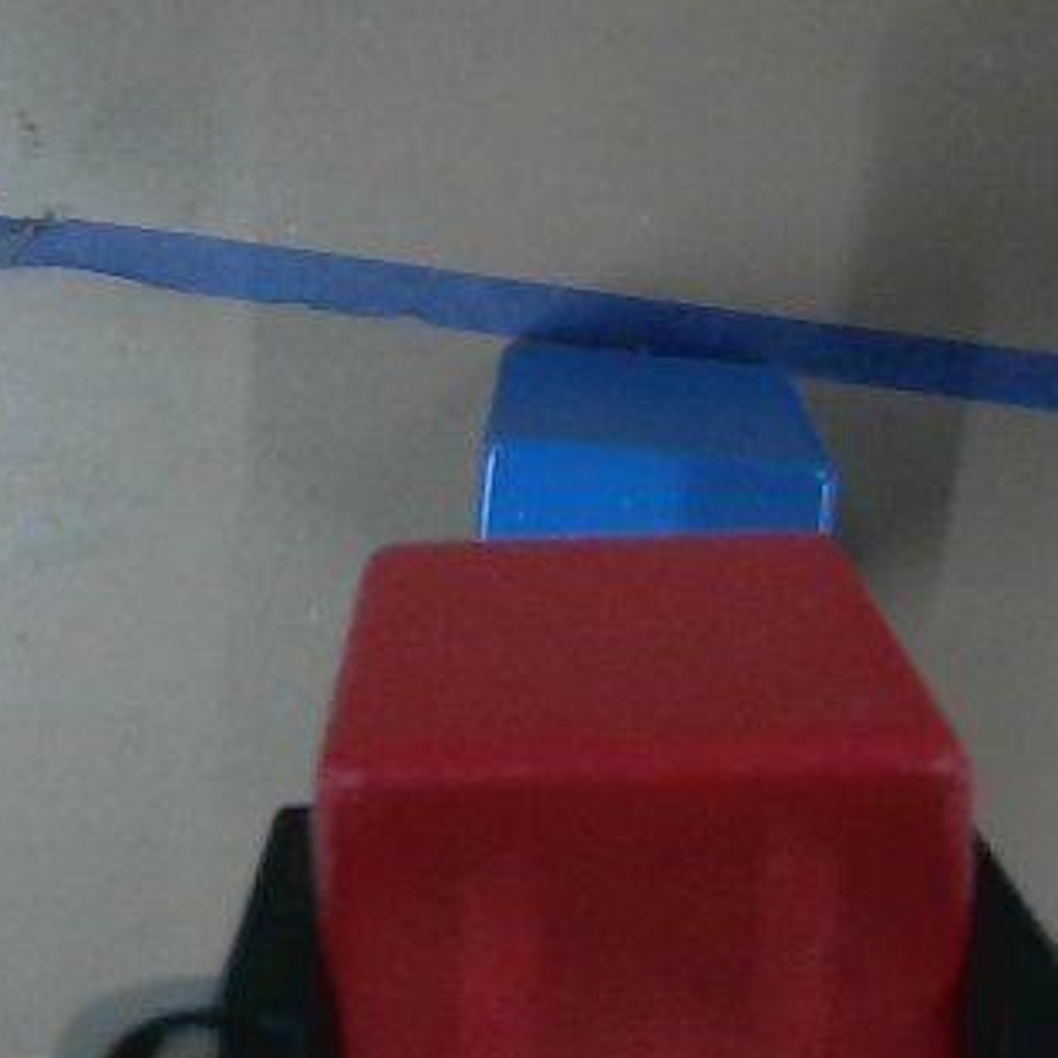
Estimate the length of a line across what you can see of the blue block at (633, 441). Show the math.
Real size ≈ 4.9 cm
Opposite edges: (483, 441), (817, 441)
Apparent size = 817 - 483 = 334 px
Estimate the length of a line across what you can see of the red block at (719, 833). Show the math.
Real size ≈ 5.2 cm
Opposite edges: (315, 833), (972, 833)
Apparent size = 972 - 315 = 657 px
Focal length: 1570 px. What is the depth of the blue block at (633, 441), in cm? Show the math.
Depth = focal length × real size / apparent size = 1570 × 4.9 / 334 = 23.0 cm
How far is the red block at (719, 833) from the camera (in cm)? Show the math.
Depth = focal length × real size / apparent size = 1570 × 5.2 / 657 = 12.4 cm
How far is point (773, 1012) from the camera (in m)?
0.123
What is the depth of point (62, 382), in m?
0.269
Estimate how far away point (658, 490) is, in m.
0.216
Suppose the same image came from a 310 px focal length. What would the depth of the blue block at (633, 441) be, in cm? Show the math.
Depth = focal length × real size / apparent size = 310 × 4.9 / 334 = 4.5 cm
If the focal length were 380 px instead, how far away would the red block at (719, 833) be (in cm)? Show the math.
Depth = focal length × real size / apparent size = 380 × 5.2 / 657 = 3.0 cm
